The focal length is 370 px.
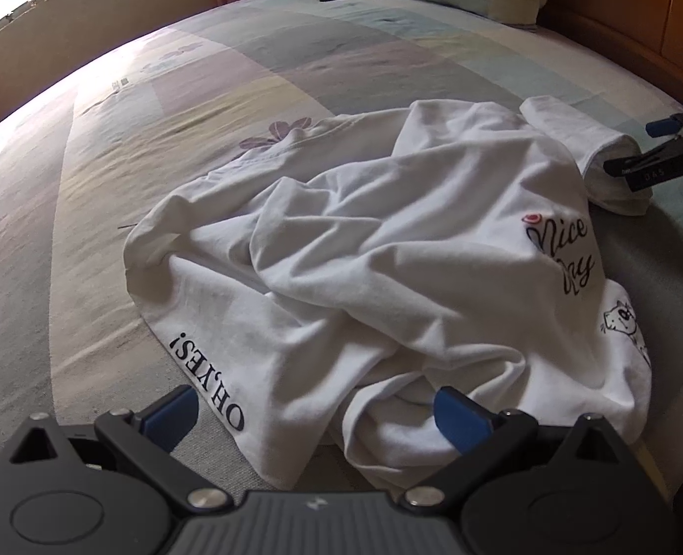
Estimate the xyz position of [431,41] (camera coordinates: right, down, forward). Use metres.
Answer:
(0.163, -0.414, 0.539)

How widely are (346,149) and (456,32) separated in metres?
0.518

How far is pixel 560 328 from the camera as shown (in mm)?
159

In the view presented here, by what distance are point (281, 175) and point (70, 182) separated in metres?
0.324

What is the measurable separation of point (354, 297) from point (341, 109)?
30.1 cm

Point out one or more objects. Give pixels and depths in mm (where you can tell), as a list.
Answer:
- sleeve (583,151)
- bed (47,265): 291 mm

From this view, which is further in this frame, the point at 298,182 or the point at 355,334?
the point at 298,182

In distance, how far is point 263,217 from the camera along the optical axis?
230 millimetres

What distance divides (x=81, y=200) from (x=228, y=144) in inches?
7.36

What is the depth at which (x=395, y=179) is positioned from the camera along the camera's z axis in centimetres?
22.4

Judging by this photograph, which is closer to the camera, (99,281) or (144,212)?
(99,281)

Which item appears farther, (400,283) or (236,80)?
(236,80)

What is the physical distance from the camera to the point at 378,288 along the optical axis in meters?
0.169

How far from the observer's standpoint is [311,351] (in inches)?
6.86

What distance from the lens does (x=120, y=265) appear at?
27.9 cm

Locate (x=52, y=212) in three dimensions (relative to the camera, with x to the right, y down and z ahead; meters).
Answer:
(-0.348, -0.087, 0.345)

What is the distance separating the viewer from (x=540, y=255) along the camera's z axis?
15.9 centimetres

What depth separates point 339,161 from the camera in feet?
0.960
